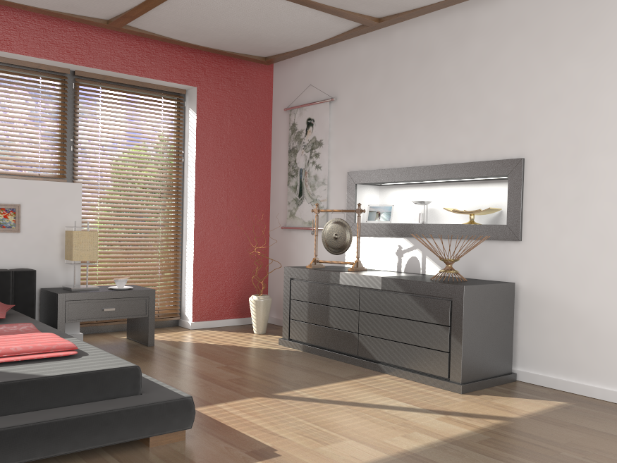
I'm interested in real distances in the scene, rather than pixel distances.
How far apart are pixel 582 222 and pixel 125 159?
11.7 ft

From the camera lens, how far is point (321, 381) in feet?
12.1

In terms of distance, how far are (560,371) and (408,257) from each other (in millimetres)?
1356

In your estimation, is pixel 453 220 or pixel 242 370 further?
pixel 453 220

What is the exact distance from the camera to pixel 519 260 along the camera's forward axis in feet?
12.6

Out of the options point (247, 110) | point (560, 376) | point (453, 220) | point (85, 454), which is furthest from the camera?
point (247, 110)

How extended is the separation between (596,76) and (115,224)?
376 cm

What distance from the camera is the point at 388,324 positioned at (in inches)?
155

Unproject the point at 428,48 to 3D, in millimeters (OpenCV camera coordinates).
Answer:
(851, -1295, 4457)

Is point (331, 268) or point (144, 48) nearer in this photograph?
point (331, 268)

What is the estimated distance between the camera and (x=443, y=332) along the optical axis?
141 inches

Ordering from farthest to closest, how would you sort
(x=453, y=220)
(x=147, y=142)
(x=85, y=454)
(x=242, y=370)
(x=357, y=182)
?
(x=147, y=142) > (x=357, y=182) > (x=453, y=220) > (x=242, y=370) > (x=85, y=454)

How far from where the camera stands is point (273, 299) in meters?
5.88

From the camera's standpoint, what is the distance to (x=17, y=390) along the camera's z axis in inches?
91.5

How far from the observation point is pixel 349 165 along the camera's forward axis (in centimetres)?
508

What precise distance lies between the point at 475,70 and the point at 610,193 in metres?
1.25

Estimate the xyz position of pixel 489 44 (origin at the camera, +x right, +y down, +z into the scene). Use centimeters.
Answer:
(117, -121, 406)

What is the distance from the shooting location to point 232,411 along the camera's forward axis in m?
3.03

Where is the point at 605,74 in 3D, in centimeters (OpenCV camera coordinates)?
(164, -87, 345)

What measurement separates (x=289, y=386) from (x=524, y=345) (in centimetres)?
147

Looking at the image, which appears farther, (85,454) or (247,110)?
(247,110)

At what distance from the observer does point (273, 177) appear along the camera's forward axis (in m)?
5.90

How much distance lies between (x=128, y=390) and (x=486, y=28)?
3119mm
